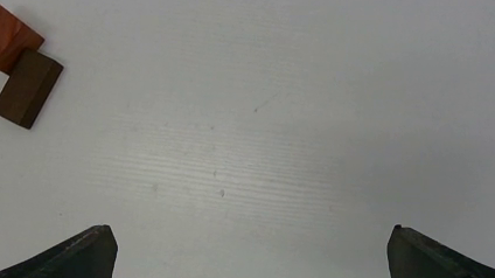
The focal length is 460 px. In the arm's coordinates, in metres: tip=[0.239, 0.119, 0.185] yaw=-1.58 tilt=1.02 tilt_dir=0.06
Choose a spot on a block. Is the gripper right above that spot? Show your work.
Block: pixel (35, 74)
Spot straight below the gripper: (282, 243)
Error right in the image ≈ -0.193 m
Error up in the image ≈ 0.134 m
Image right, in the arm's axes = (cos(yaw), sin(yaw)) = (cos(-1.58), sin(-1.58)) = (-0.009, -1.000)
Image up, in the arm's axes = (-sin(yaw), cos(yaw)) = (1.000, -0.009)
Move = error right · image right + error up · image up = -0.193 · (-0.009, -1.000) + 0.134 · (1.000, -0.009) = (0.136, 0.192) m
Target = tip + move = (0.239, 0.119) + (0.136, 0.192) = (0.375, 0.311) m
Length of the move = √(0.136² + 0.192²) = 0.235 m
Lined up (within 0.02 m)? 0.235 ≥ 0.02, so no
